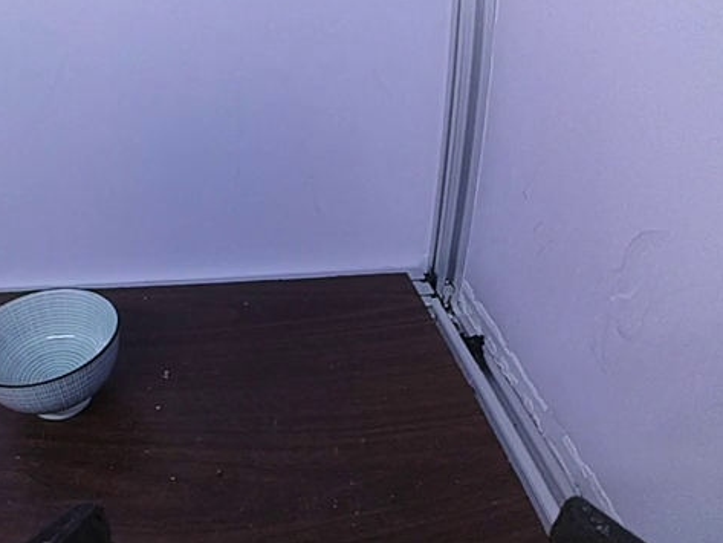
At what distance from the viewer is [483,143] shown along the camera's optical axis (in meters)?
0.463

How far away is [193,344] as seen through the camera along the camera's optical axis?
0.391m

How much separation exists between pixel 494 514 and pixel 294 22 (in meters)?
0.401

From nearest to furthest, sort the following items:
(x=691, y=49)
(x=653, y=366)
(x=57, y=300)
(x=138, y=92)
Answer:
(x=691, y=49) → (x=653, y=366) → (x=57, y=300) → (x=138, y=92)

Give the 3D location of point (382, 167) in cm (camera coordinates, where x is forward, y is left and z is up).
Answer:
(48.7, -2.1, 9.9)

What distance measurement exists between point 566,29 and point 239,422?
35.0 centimetres

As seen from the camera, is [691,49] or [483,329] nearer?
[691,49]

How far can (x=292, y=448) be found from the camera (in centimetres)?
30.7

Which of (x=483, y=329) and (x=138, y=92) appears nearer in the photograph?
(x=138, y=92)

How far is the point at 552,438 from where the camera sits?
37.0 centimetres

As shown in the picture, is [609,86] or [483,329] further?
[483,329]

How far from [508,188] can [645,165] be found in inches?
6.57

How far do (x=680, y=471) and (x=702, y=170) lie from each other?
0.164 metres

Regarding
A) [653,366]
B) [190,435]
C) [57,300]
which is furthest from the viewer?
[57,300]

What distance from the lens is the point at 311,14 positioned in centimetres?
40.7

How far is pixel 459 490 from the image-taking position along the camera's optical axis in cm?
28.5

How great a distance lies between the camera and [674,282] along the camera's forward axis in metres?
0.253

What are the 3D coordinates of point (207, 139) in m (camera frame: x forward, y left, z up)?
(0.439, 0.137, 0.118)

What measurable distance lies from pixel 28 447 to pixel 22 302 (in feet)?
0.352

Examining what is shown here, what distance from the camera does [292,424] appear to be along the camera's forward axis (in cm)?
32.5

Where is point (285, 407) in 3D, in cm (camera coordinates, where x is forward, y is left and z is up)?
(34.0, 5.1, -9.2)

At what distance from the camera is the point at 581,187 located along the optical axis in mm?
330

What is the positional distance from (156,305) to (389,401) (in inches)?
8.85
